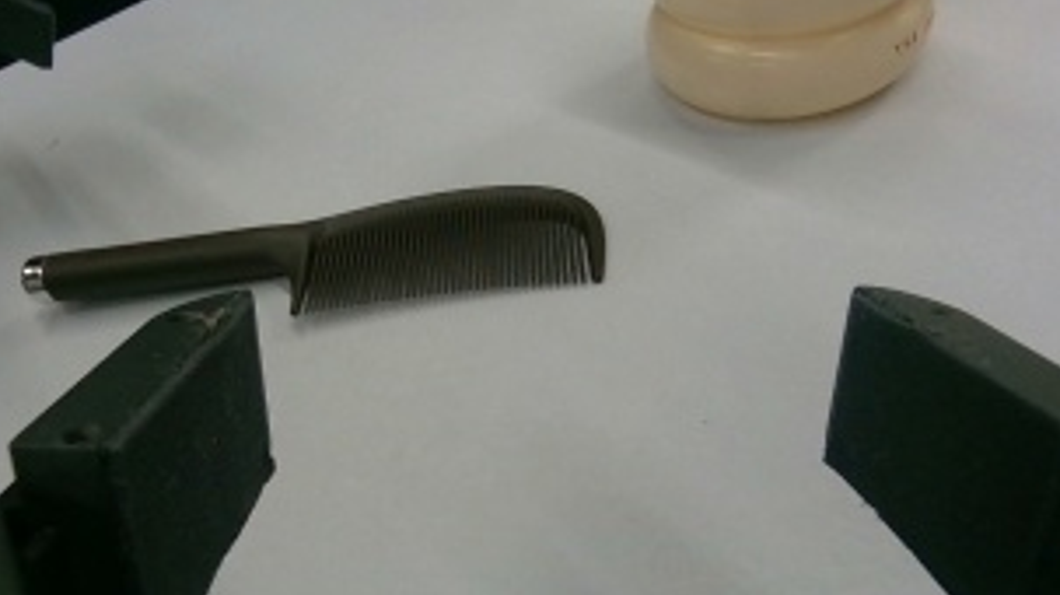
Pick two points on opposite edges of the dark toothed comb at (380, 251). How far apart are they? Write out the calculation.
Actual size ≈ 21.6 cm
Edges: (27, 289), (604, 228)
Apparent size = √((604 − 27)² + (289 − 228)²) = 580 px
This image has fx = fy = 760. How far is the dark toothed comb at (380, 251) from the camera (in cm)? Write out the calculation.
Depth = focal length × actual size ÷ apparent size = 760 × 21.6 ÷ 580 = 28.3 cm
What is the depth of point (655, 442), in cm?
19.8
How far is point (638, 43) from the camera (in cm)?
34.6
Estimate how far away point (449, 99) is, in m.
0.346
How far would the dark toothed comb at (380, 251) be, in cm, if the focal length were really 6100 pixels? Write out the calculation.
Depth = focal length × actual size ÷ apparent size = 6100 × 21.6 ÷ 580 = 227.2 cm
